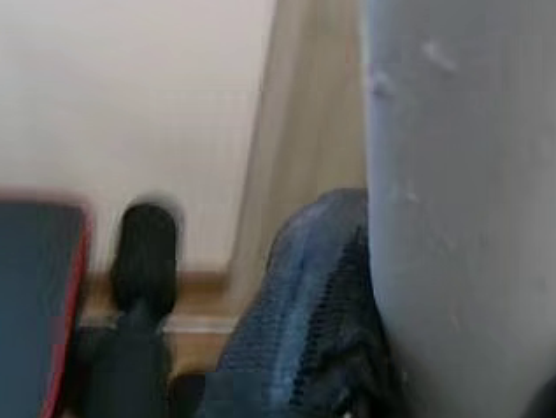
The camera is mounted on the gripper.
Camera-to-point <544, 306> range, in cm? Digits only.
5.9

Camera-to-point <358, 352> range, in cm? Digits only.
6.5

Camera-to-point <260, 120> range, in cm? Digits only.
99.4

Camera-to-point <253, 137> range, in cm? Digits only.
101.0

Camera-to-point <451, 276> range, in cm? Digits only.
5.8

